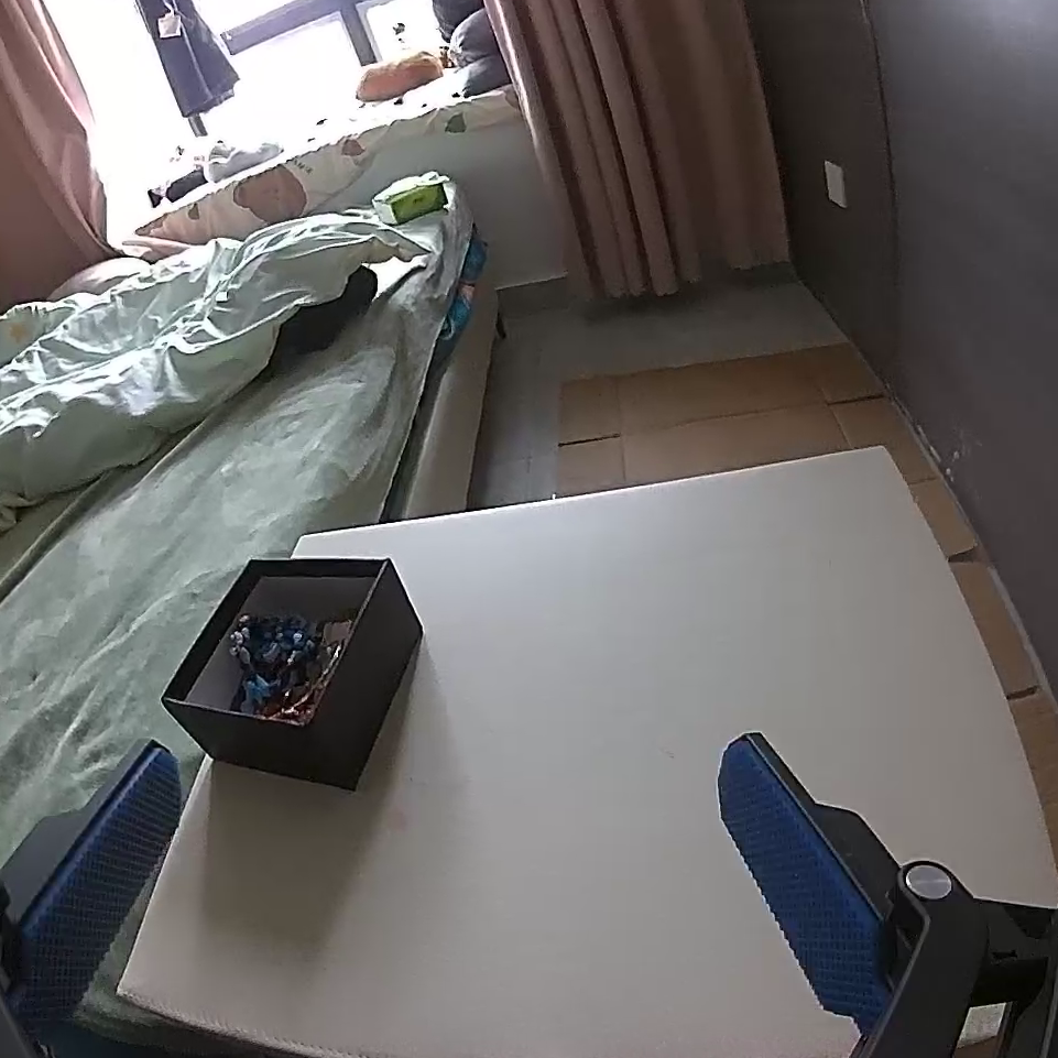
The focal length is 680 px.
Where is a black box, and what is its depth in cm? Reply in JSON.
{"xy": [325, 749], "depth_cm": 31.7}
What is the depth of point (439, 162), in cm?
157.6
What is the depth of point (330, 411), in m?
0.725
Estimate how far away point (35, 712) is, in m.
0.462
